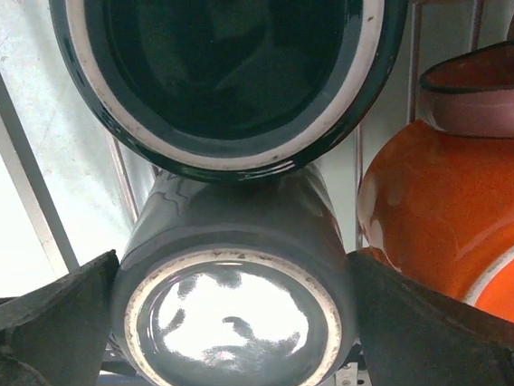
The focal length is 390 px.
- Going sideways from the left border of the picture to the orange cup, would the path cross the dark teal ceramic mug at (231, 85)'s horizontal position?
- yes
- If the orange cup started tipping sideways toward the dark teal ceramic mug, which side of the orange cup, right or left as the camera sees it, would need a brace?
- left
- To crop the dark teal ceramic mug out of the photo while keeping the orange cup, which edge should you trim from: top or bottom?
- top
